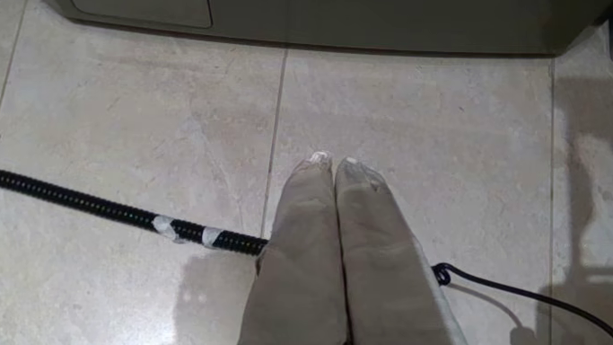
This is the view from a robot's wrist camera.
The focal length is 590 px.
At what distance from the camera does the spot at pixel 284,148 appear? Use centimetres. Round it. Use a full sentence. In camera coordinates, the spot at pixel 284,148 has a depth of 69 cm.
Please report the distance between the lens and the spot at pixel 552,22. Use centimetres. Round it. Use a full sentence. The estimated depth of the spot at pixel 552,22 from the camera is 66 cm.
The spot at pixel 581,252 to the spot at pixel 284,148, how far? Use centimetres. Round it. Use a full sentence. The spot at pixel 581,252 and the spot at pixel 284,148 sit about 36 cm from each other.
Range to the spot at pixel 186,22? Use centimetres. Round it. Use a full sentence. The distance between the lens and the spot at pixel 186,22 is 68 cm.
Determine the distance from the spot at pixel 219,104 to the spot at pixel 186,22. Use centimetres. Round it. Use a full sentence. Going straight from the spot at pixel 219,104 to the spot at pixel 186,22 covers 10 cm.
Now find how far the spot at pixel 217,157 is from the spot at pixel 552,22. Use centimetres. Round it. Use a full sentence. Measured in 3D, the distance from the spot at pixel 552,22 to the spot at pixel 217,157 is 40 cm.
